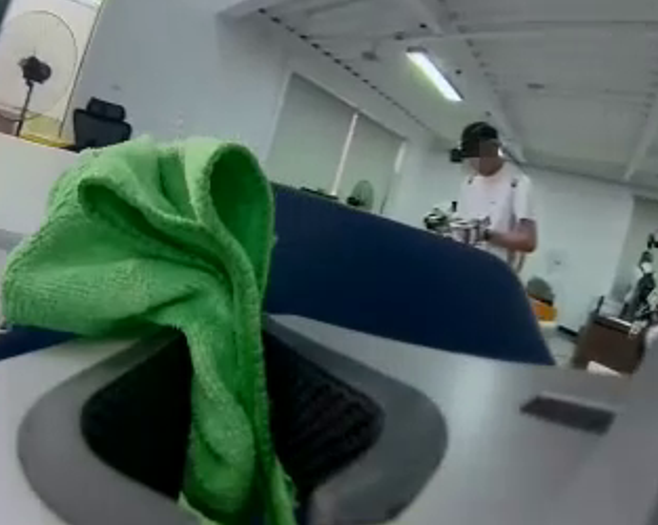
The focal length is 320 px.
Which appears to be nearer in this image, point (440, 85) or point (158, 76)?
point (158, 76)

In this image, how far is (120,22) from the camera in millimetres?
1932

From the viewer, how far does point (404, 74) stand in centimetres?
396.0

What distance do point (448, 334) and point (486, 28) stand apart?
3.336 metres

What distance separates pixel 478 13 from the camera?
7.403ft

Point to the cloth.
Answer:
(156,255)

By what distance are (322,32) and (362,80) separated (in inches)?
60.06

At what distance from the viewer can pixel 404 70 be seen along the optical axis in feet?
12.570

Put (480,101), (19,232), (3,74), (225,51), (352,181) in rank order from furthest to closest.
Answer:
(352,181)
(480,101)
(225,51)
(3,74)
(19,232)

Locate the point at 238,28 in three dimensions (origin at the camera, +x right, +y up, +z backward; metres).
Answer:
(-0.871, 2.618, -2.844)

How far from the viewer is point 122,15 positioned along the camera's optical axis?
75.54 inches

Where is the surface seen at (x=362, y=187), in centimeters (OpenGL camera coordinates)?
(58.7, 120.8, -538.9)

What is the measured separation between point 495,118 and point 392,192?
2.316m

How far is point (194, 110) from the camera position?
290.9cm

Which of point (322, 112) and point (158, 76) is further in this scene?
point (322, 112)

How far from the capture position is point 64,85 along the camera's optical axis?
6.393 ft

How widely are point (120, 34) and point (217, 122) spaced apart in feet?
4.777

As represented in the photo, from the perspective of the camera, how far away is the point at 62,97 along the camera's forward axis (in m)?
1.986
